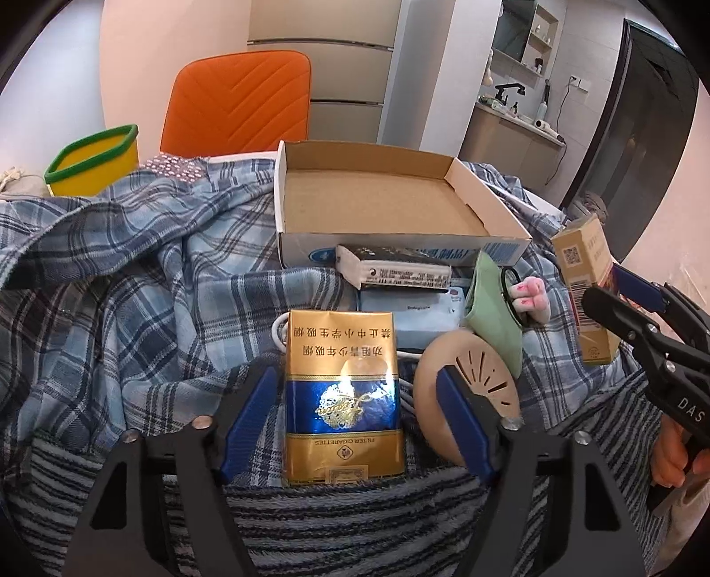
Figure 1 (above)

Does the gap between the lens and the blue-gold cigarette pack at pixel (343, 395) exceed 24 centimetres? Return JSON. {"estimate": false}
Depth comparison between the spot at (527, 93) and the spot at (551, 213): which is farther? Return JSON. {"estimate": "spot at (527, 93)"}
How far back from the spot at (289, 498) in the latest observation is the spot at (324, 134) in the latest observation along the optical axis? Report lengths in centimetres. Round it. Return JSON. {"estimate_cm": 83}
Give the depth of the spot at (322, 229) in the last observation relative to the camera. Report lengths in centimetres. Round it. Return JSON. {"estimate_cm": 24}
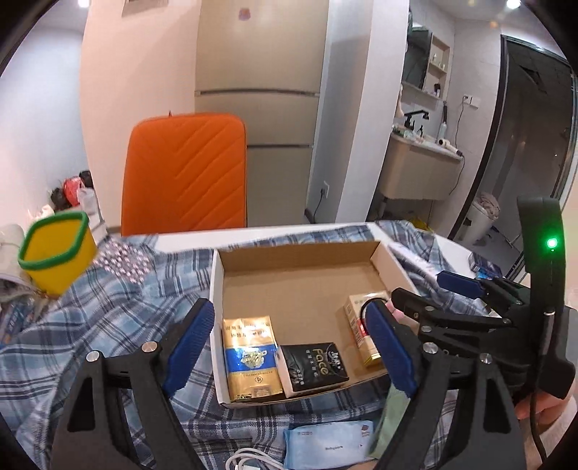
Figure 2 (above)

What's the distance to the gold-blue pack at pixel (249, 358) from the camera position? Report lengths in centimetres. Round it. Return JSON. {"estimate_cm": 19}
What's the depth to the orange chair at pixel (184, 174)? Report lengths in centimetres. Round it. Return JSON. {"estimate_cm": 48}
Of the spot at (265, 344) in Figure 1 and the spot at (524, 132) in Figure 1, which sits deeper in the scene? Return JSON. {"estimate": "spot at (524, 132) in Figure 1"}
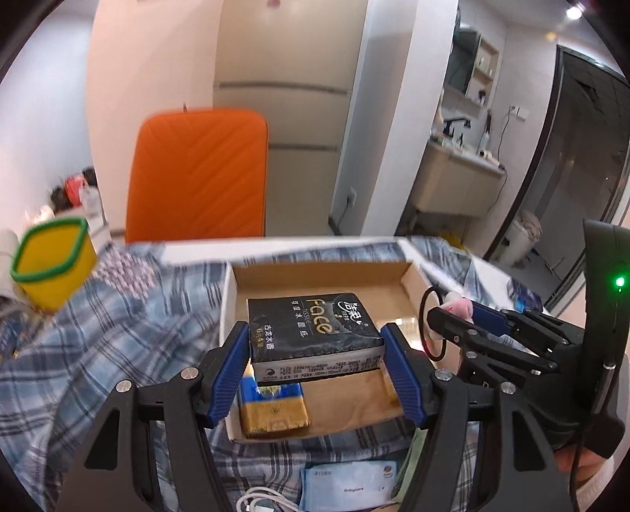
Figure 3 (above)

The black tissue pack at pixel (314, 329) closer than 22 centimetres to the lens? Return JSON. {"estimate": true}
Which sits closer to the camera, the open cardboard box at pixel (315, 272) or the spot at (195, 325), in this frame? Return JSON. {"estimate": "spot at (195, 325)"}
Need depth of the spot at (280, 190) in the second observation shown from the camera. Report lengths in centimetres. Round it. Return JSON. {"estimate_cm": 105}
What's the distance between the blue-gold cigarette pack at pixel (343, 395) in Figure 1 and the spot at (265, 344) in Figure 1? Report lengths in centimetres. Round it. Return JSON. {"estimate_cm": 7}
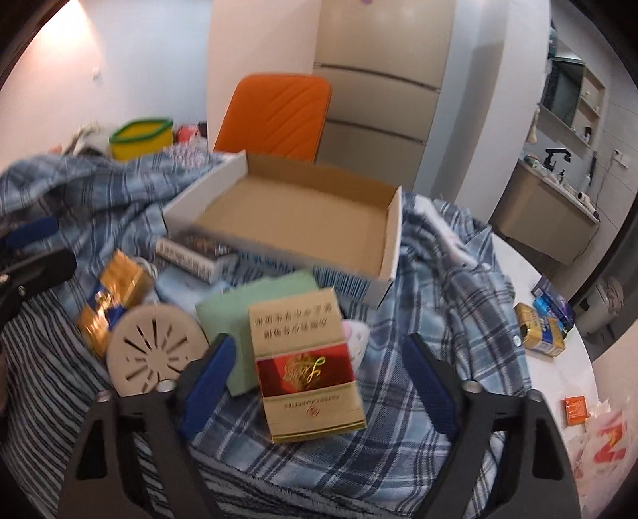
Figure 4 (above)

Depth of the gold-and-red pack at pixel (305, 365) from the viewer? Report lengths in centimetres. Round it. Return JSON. {"estimate_cm": 13}
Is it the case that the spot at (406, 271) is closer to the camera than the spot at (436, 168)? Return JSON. {"estimate": true}
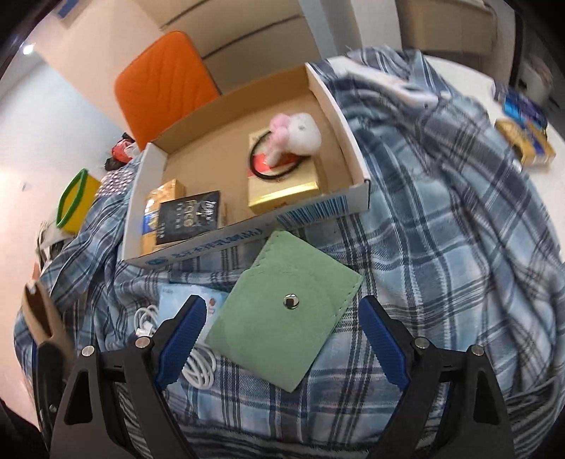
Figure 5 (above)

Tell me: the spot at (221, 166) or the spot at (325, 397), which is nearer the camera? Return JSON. {"estimate": "spot at (325, 397)"}
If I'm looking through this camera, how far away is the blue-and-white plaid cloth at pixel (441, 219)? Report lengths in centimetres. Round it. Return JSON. {"estimate_cm": 13}
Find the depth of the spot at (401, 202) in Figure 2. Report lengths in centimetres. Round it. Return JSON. {"estimate_cm": 195}
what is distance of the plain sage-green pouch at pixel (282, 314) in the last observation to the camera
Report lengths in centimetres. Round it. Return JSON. {"estimate_cm": 13}
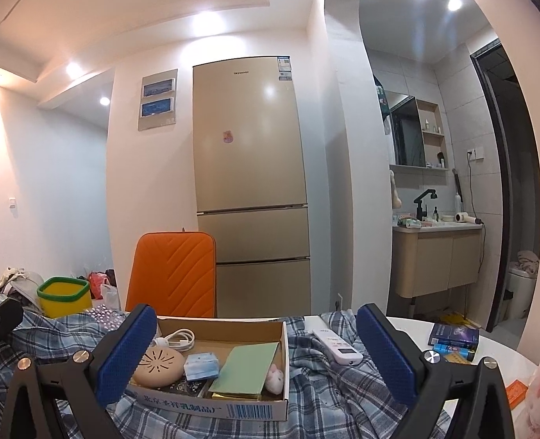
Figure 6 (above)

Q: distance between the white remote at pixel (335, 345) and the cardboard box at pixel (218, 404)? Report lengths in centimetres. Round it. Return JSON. {"estimate_cm": 19}
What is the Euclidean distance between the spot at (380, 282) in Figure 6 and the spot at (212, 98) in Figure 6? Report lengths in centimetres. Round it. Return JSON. {"estimate_cm": 131}
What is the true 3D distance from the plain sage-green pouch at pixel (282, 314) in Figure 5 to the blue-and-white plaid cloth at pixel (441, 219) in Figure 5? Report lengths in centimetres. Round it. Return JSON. {"estimate_cm": 13}
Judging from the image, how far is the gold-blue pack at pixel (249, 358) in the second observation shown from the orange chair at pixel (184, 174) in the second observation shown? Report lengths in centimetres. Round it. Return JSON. {"estimate_cm": 45}
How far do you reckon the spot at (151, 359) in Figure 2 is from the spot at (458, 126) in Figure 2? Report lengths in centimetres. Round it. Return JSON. {"estimate_cm": 223}
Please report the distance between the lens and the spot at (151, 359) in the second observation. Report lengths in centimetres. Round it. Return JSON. {"estimate_cm": 6}
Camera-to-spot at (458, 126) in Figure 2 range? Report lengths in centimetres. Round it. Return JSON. {"estimate_cm": 130}
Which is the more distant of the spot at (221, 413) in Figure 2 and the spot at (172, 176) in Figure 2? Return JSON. {"estimate": "spot at (172, 176) in Figure 2"}
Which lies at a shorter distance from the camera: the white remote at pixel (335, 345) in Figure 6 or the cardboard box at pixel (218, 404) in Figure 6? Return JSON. {"estimate": "cardboard box"}
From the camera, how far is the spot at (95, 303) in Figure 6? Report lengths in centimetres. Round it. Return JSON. {"estimate_cm": 209}
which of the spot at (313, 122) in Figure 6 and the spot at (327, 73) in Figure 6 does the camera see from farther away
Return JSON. {"estimate": "spot at (313, 122) in Figure 6"}
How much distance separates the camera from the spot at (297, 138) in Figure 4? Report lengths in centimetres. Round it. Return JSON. {"estimate_cm": 54}
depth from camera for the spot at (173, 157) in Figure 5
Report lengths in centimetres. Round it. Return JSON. {"estimate_cm": 27}
